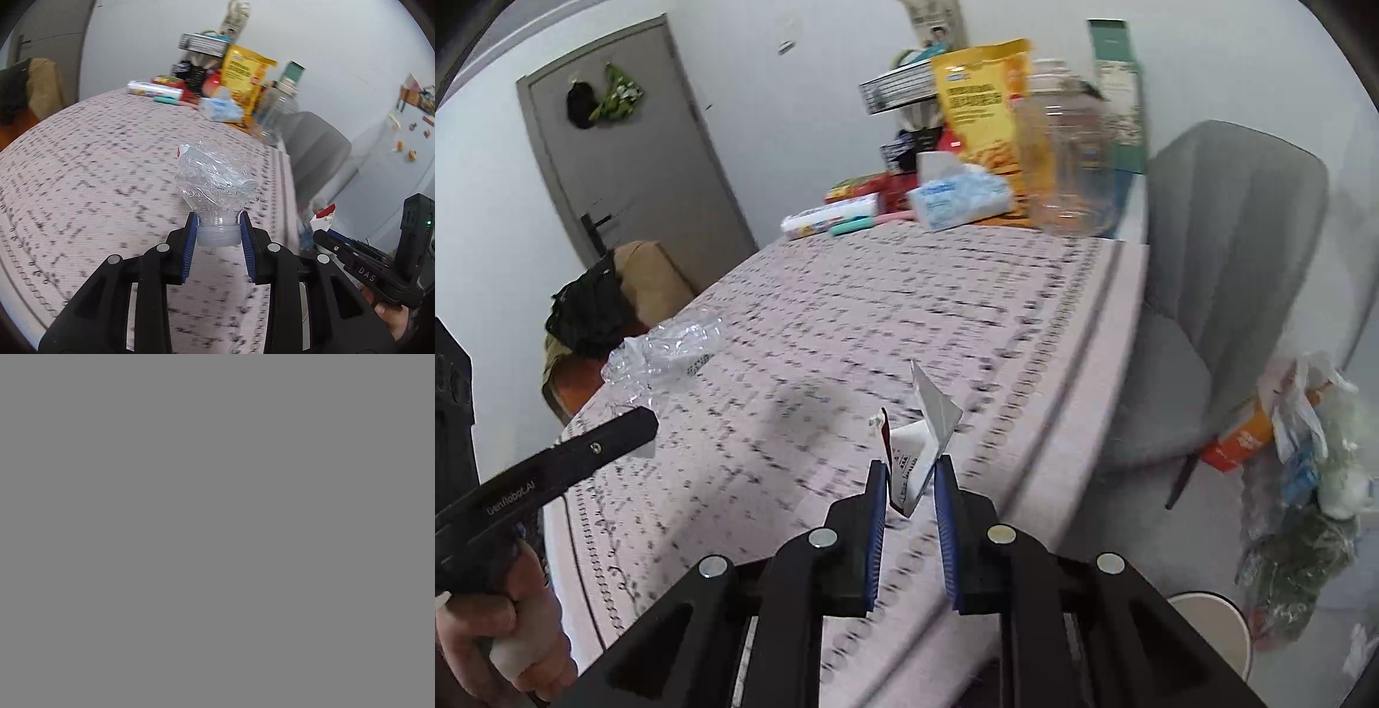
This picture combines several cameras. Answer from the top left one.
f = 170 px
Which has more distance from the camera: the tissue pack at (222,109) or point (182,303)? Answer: The tissue pack at (222,109)
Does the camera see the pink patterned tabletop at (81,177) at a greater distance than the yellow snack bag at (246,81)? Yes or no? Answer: No
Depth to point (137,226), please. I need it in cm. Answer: 19.5 cm
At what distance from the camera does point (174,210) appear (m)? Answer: 0.237 m
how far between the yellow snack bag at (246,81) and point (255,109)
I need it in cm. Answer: 21.2 cm
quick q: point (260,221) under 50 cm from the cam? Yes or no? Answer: Yes
